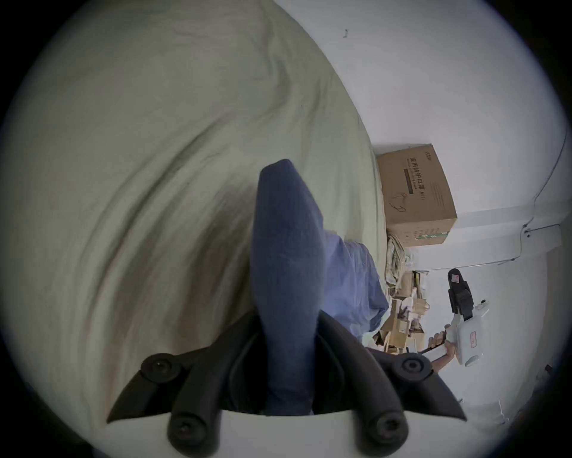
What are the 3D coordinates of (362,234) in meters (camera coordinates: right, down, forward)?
(0.191, 0.012, 0.398)

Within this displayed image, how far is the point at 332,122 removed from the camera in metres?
0.325

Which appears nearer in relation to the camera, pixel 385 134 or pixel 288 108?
pixel 288 108

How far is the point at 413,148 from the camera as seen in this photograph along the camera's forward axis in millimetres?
951

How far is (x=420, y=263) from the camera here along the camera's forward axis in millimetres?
2418

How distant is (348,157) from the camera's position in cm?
38.0

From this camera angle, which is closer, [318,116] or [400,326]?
[318,116]

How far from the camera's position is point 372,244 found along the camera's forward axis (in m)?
0.490

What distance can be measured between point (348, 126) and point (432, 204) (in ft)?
2.618

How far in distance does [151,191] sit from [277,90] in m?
0.193

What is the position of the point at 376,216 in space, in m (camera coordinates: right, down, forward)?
(0.346, -0.050, 0.594)

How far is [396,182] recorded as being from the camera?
981mm

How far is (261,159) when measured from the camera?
0.138 meters

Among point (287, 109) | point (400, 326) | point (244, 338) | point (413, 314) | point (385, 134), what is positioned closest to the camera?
point (244, 338)

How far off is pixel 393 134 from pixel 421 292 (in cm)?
285.9

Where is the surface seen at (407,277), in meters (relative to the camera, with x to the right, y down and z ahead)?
(1.439, 0.561, 1.628)

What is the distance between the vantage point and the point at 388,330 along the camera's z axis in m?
1.096

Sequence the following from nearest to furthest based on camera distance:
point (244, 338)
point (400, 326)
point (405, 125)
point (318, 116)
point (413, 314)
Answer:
point (244, 338)
point (318, 116)
point (405, 125)
point (400, 326)
point (413, 314)

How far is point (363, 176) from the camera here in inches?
19.63

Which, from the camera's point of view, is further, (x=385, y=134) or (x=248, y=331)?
(x=385, y=134)

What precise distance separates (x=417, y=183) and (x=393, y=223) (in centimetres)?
34.1

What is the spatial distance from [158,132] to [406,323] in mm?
2211

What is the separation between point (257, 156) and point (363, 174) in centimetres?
48.5
